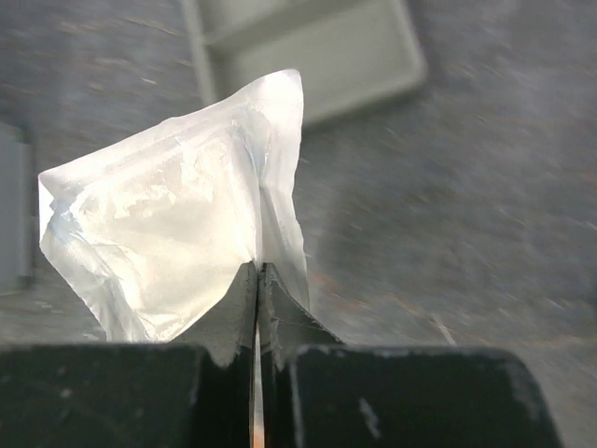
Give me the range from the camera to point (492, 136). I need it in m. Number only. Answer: 0.268
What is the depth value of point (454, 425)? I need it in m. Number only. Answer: 0.031
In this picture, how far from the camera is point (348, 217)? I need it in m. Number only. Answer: 0.286
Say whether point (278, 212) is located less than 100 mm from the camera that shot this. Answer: nope
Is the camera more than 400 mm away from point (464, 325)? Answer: nope
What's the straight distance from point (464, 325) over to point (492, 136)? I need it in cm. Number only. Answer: 12.1
